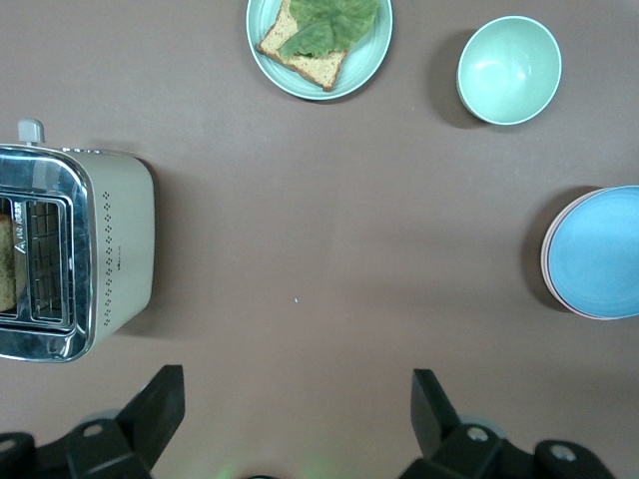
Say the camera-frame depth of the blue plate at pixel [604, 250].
The blue plate at pixel [604, 250] sits about 57.4 cm away.
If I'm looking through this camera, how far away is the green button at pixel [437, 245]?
The camera can't see the green button from here.
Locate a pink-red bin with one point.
I can't find the pink-red bin in this picture.
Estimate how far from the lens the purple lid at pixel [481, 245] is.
The camera can't see the purple lid from here.
